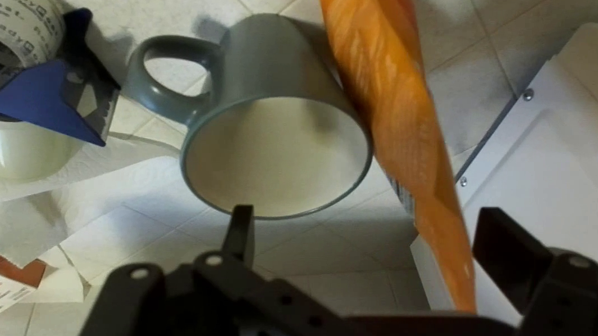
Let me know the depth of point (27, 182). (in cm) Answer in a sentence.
Point (27, 182) is at a depth of 26.0cm.
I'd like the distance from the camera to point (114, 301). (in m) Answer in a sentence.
In camera coordinates, point (114, 301) has a depth of 0.094m.
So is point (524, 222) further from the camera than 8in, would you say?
Yes.
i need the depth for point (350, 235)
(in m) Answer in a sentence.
The camera is separated from point (350, 235) by 0.473m.
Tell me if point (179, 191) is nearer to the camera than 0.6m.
Yes.
